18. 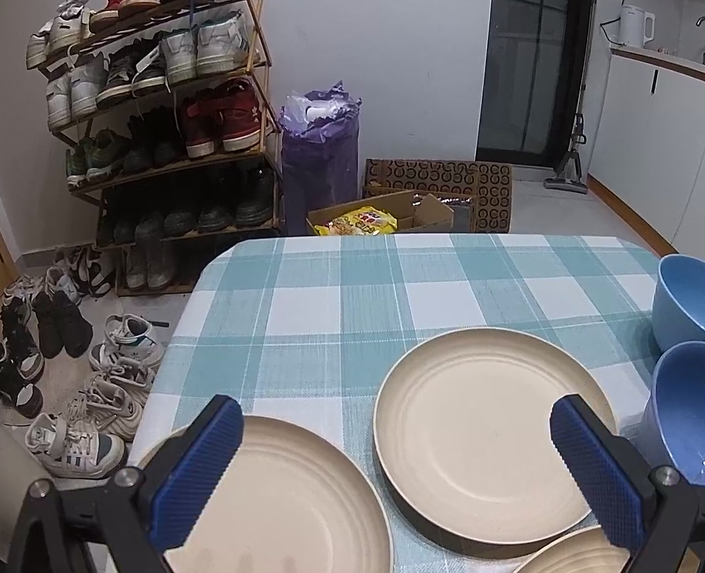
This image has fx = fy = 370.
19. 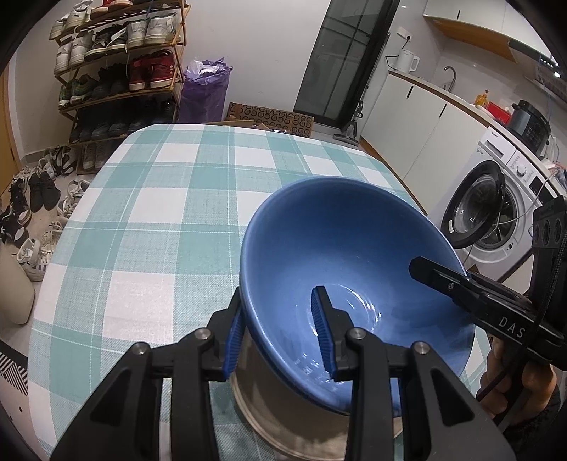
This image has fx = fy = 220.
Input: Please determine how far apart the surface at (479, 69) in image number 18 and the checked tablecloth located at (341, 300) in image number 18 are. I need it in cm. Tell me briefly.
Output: Straight line: 95.2 centimeters.
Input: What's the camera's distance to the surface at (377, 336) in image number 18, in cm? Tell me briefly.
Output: About 35.6 centimeters.
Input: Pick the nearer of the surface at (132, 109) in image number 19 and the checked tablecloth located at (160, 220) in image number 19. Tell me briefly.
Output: The checked tablecloth located at (160, 220) in image number 19.
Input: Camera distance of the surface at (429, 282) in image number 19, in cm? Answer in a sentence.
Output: I'd estimate 13.3 centimeters.
